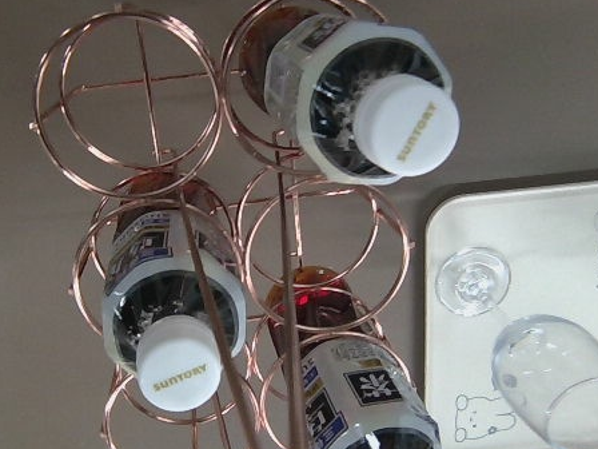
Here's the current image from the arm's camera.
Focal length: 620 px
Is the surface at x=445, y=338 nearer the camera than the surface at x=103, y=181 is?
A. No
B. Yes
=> A.
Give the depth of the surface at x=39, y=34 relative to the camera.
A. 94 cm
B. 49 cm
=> B.
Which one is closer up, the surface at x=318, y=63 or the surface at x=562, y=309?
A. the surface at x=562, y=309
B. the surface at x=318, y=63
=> B.
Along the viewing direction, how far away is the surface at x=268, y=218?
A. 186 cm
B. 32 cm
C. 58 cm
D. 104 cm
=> C.
